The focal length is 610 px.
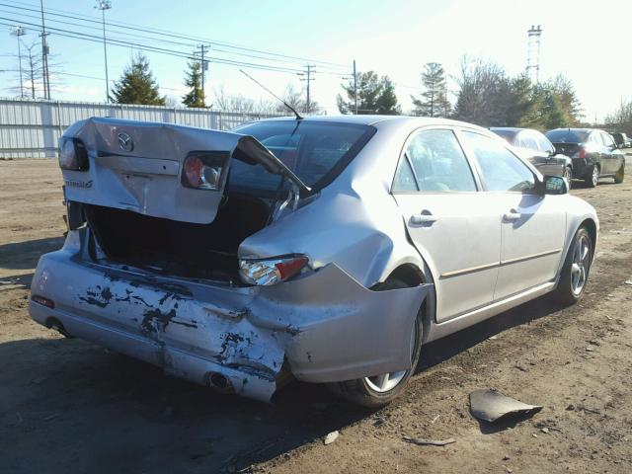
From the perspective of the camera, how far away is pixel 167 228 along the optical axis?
12.7ft

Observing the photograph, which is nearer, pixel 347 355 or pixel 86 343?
pixel 347 355

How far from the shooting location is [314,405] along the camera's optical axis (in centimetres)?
364

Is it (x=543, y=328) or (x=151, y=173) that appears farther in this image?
(x=543, y=328)

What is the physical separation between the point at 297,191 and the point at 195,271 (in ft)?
2.58

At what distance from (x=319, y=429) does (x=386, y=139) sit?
175 centimetres

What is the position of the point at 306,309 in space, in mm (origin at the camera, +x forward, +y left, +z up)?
(2959, 45, -351)

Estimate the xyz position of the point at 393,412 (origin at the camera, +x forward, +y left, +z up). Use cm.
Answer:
(359, -45, -103)

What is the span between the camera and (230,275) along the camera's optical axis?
10.9 ft

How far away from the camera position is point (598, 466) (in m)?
3.06

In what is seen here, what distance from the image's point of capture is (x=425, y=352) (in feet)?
15.0

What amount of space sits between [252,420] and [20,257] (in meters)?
4.98

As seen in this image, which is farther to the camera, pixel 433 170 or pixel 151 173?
pixel 433 170

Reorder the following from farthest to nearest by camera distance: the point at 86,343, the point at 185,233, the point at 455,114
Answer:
1. the point at 455,114
2. the point at 86,343
3. the point at 185,233

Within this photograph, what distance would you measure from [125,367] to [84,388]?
0.36 metres

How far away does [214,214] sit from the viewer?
3037 mm

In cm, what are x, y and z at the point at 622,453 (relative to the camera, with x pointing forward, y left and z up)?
(318, -160, -113)

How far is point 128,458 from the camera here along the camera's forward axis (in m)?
2.99

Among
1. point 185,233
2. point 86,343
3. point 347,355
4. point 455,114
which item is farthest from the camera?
point 455,114

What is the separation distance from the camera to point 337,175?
340cm

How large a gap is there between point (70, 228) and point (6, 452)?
1372 mm

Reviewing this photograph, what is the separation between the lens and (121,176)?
3.33 metres

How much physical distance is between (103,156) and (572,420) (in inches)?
121
